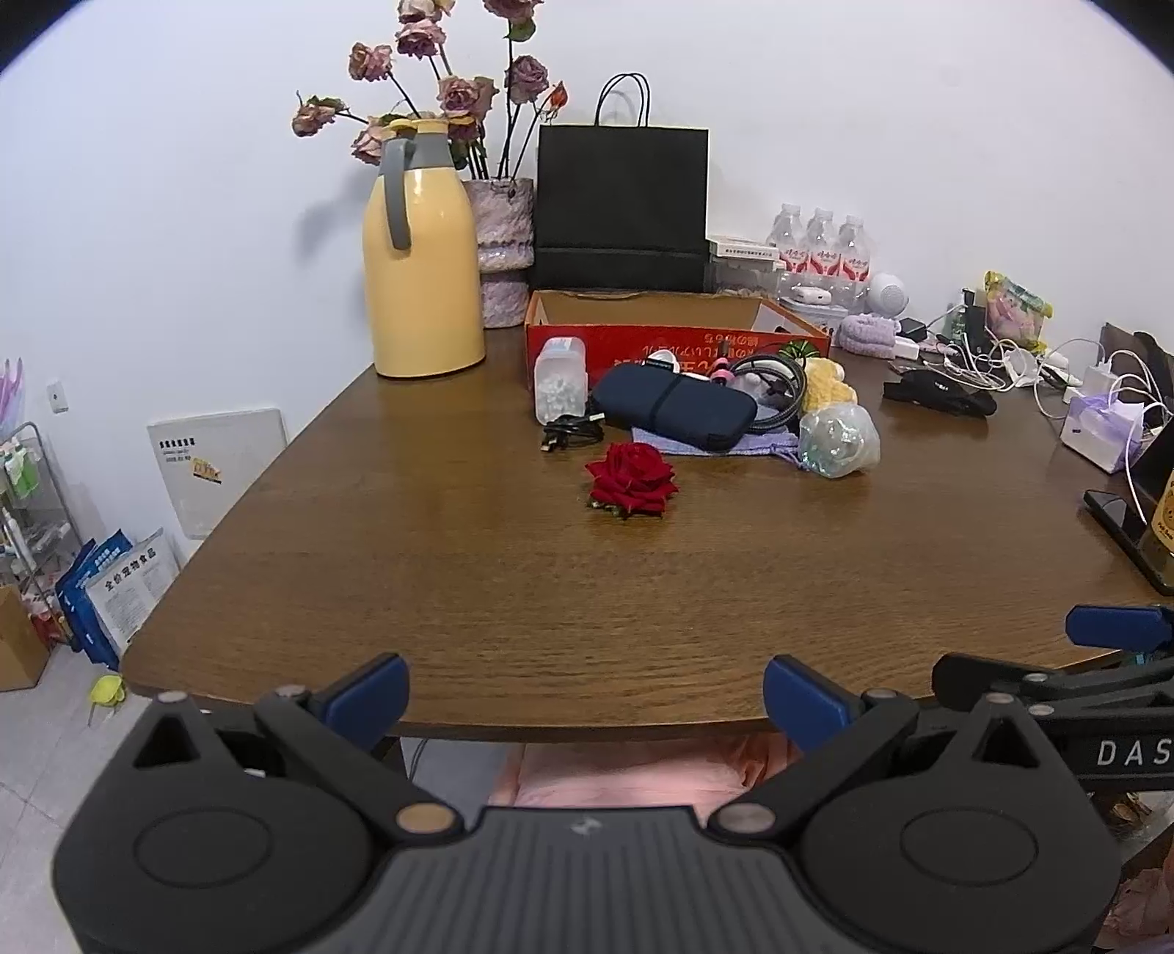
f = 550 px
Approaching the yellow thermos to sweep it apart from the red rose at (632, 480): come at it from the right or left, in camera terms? right
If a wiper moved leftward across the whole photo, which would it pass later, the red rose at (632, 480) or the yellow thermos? the yellow thermos
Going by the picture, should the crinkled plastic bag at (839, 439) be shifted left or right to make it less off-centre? left
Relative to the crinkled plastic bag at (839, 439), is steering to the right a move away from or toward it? toward
